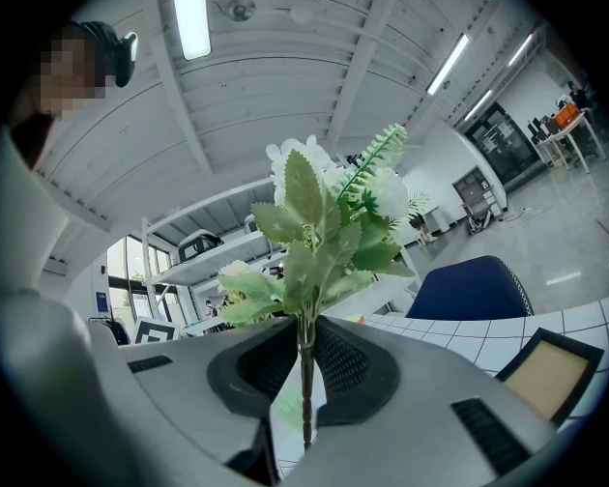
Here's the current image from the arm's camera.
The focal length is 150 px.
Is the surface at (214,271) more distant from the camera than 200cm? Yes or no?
no
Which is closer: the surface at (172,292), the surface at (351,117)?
the surface at (351,117)
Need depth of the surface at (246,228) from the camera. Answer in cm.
116cm
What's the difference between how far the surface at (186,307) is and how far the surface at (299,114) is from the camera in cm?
320cm
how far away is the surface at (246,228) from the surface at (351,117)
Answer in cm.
243cm
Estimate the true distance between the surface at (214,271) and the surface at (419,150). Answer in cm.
531cm
